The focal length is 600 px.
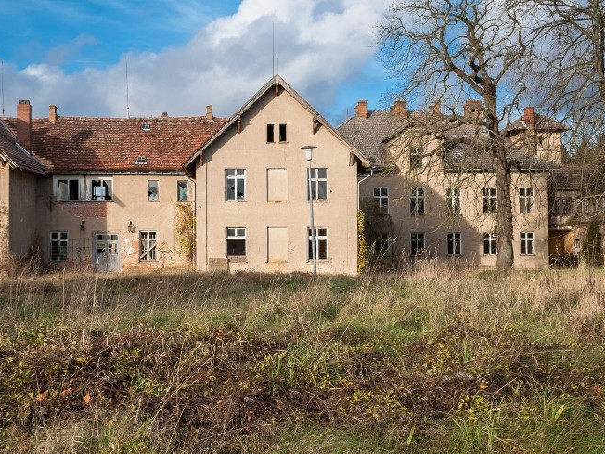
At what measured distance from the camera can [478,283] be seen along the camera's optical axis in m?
12.8

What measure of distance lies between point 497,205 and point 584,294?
13384 mm

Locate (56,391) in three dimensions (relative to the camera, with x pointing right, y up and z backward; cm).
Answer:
(-250, -166, -609)

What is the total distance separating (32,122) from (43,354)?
92.5 ft

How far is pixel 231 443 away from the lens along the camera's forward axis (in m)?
5.27

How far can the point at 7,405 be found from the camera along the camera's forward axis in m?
5.90

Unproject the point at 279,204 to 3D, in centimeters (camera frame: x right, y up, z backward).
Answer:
(-102, 100, -2668)

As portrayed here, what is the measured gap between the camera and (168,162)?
97.2 feet

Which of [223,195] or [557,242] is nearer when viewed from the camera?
[223,195]

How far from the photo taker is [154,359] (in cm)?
680

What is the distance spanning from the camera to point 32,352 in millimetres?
6916

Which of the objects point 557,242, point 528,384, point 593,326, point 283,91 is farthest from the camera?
point 557,242

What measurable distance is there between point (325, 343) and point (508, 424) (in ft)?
8.26

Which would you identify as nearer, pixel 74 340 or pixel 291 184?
pixel 74 340

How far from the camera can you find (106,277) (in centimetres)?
1989

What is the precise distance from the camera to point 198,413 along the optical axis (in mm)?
5742

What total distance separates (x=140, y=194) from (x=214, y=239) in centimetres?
540

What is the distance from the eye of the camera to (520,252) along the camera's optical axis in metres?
34.5

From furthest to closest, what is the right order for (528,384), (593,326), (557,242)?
(557,242) → (593,326) → (528,384)

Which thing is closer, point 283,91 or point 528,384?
point 528,384

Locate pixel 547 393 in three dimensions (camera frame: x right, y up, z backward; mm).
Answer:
(2629, -1785, -6661)

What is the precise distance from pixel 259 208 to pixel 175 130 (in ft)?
27.1

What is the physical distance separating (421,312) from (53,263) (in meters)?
23.5
